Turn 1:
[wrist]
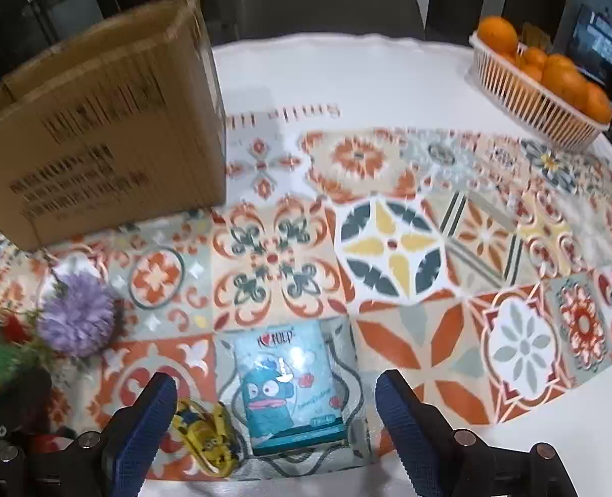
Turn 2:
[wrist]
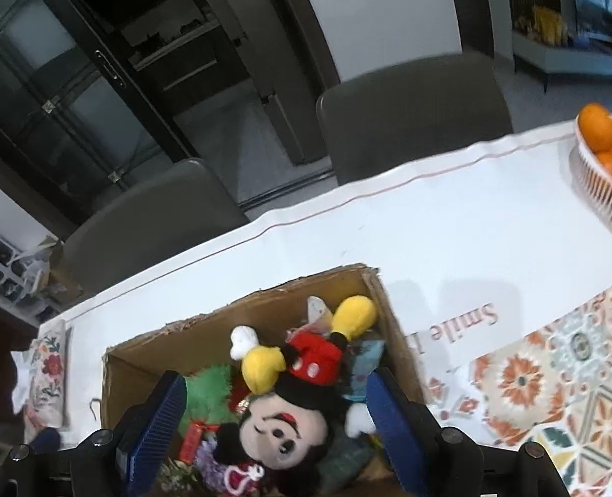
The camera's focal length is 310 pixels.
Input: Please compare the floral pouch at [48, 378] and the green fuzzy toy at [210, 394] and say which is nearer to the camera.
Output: Closer: the green fuzzy toy
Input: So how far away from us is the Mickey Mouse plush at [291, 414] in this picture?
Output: It's about 0.189 m away.
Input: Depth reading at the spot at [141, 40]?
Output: 2.326 m from the camera.
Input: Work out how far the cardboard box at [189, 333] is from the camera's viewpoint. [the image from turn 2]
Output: Close to 0.224 m.
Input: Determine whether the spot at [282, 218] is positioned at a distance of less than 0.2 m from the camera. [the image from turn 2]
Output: no
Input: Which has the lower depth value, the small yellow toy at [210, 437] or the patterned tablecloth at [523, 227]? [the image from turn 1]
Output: the small yellow toy
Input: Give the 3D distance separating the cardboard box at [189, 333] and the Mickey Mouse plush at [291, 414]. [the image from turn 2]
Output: approx 0.100 m
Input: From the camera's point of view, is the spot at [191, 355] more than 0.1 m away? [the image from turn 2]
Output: yes
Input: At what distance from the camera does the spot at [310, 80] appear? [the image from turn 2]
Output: Approximately 1.314 m.
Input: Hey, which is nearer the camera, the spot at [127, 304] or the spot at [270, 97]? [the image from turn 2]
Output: Looks like the spot at [127, 304].
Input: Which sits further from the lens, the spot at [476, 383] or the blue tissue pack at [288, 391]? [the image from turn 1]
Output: Probably the spot at [476, 383].
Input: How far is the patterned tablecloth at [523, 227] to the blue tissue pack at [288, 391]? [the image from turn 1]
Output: The distance is about 0.262 m.
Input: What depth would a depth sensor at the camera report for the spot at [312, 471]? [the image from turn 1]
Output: The camera is 0.152 m from the spot at [312, 471].
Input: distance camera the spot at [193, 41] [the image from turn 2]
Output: Its depth is about 2.334 m.
